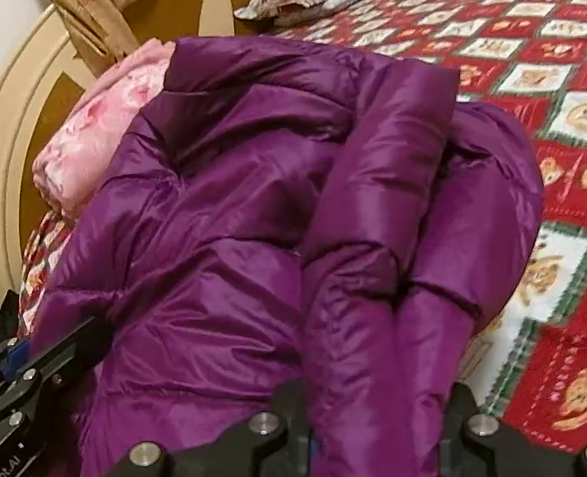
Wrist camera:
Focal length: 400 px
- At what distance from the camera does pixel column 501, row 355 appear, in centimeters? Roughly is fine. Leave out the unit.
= 19
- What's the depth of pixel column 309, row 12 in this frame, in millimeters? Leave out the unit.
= 1119
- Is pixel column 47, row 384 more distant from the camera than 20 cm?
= no
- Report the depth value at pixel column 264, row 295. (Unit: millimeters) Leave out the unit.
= 131
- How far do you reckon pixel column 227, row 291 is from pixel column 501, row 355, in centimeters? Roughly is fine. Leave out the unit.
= 15
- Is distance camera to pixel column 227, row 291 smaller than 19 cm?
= yes
